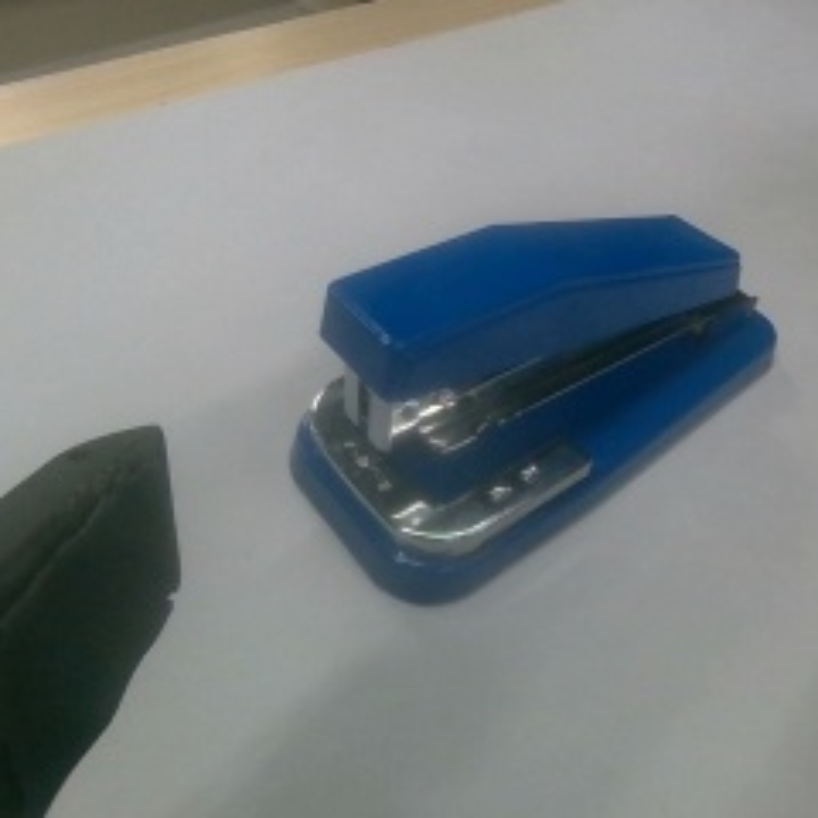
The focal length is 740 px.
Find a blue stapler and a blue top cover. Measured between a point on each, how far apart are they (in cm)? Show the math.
Blue stapler: pixel (540, 342), depth ≈ 14.7 cm
Blue top cover: pixel (519, 291), depth ≈ 13.9 cm
Offset in the image plane ≈ 1.0 cm
Depth offset = 14.7 - 13.9 = 0.8 cm
Total distance = √(offset in the image plane² + depth offset²) = √(1.0² + 0.8²) = 1.3 cm
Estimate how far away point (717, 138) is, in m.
0.306
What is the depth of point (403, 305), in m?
0.129
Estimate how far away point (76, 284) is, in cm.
21.5
